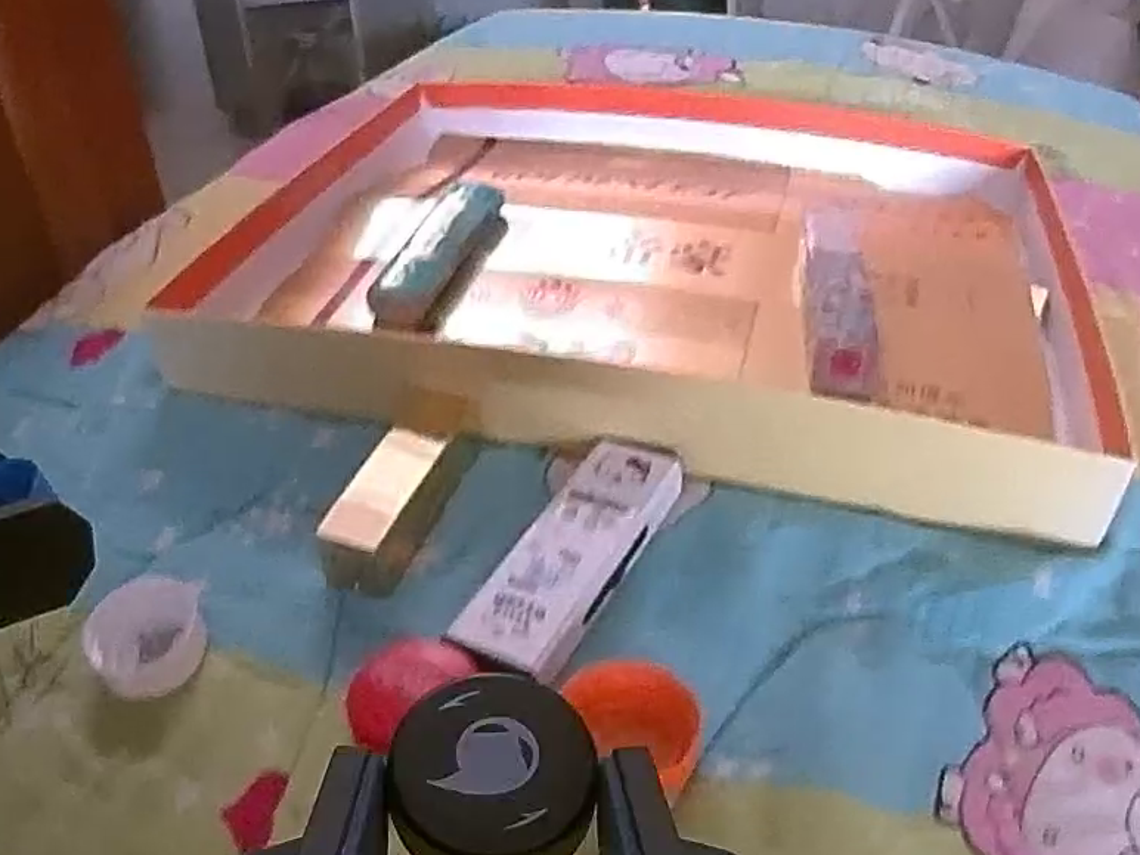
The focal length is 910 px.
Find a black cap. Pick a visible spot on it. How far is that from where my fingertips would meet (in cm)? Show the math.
Where the fingertips would meet: at (507, 788), depth: about 12.9 cm
Black cap: at (495, 768), depth: about 12.0 cm
Ahead = object depth - fingertip depth = 12.0 - 12.9 = -0.9 cm
Right of the fingertips: about -0.2 cm
Down from the fingertips: about -0.5 cm
Distance = sqrt(ahead^2 + right^2 + down^2) = sqrt((-0.9)^2 + (-0.2)^2 + (-0.5)^2) = 1.0 cm
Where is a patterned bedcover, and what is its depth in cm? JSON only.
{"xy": [929, 715], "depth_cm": 18.4}
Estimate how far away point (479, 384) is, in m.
0.249
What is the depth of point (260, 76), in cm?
201.3
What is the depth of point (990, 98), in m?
0.483
